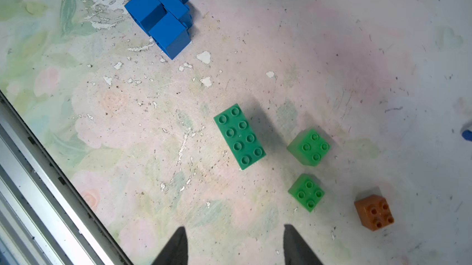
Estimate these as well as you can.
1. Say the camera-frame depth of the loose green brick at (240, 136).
8.2 inches.
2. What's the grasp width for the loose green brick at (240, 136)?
1.2 inches.
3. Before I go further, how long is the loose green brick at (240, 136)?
2.5 inches.
